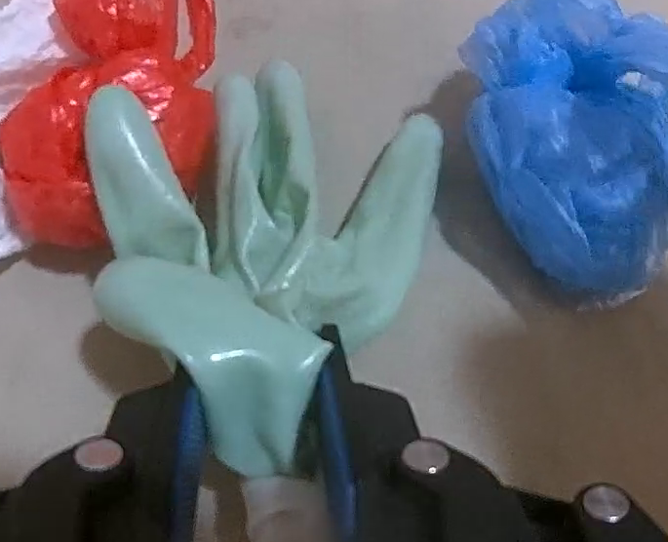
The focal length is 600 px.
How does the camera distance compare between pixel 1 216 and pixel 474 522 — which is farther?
pixel 1 216

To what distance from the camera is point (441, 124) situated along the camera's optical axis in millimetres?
192

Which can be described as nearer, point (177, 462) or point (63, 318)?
point (177, 462)

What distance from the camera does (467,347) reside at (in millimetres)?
153

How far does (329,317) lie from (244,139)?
0.050 meters

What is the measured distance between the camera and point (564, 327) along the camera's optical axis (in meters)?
0.160

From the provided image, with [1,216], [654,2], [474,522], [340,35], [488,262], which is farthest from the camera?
[654,2]

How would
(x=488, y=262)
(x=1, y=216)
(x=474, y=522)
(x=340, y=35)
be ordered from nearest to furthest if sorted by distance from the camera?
(x=474, y=522), (x=1, y=216), (x=488, y=262), (x=340, y=35)

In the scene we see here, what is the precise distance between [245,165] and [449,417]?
0.079m

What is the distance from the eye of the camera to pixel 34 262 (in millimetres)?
147

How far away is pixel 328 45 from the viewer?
206mm

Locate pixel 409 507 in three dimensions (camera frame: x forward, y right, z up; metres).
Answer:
(0.077, 0.011, -0.032)

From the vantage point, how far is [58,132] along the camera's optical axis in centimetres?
12.3

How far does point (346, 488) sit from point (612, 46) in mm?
132

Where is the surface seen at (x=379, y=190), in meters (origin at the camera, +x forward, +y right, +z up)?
(0.153, 0.012, 0.020)

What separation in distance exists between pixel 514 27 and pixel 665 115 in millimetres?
48

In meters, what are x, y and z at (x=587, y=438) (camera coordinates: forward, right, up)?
(0.144, 0.067, -0.045)

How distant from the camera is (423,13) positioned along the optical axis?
22.4cm

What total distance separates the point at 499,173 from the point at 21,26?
0.137 metres

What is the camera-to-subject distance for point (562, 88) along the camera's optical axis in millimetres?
147

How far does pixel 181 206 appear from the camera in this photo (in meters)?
0.123

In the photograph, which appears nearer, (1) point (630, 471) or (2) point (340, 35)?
(1) point (630, 471)

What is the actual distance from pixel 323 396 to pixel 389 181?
7.3cm
